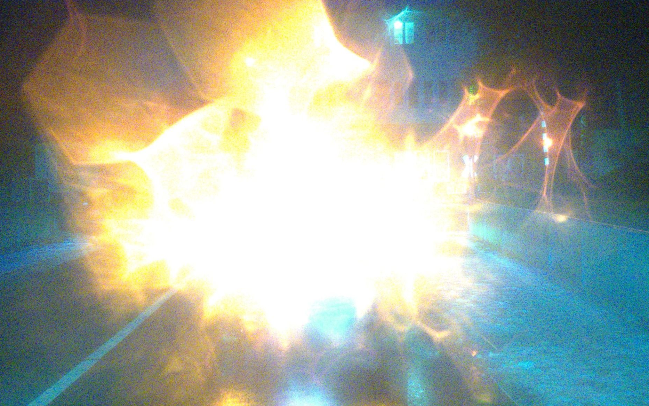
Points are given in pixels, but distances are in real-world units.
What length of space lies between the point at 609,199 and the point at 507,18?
4777 mm

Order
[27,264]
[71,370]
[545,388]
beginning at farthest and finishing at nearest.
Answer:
[27,264], [71,370], [545,388]

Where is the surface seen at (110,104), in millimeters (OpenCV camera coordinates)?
(-14159, -6440, 78885)

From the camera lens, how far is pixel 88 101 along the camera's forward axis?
78686mm

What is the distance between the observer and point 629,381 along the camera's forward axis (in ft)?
28.7

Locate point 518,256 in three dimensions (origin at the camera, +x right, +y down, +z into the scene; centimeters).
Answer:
(354, 97, 2174)

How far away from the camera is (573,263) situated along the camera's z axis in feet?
51.1

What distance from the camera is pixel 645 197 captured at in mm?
21852

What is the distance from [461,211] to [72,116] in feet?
148

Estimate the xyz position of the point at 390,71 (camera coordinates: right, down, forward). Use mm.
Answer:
(3359, -6681, 60849)

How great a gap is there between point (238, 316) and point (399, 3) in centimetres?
5133

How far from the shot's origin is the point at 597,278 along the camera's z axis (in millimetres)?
14033

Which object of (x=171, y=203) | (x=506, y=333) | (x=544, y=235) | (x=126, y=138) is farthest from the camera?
(x=126, y=138)

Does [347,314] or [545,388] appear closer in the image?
[545,388]

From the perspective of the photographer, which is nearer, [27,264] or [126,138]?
[27,264]

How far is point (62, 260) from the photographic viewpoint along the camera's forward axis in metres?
22.6

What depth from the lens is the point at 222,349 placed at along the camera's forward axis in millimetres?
10665

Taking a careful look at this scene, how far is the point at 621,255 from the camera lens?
12706 mm

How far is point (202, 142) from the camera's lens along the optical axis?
61.6 metres

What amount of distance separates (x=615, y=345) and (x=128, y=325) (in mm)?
5168

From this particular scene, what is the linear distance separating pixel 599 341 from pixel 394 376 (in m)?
1.91

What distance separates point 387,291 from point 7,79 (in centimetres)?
7266

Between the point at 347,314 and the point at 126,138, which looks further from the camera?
the point at 126,138
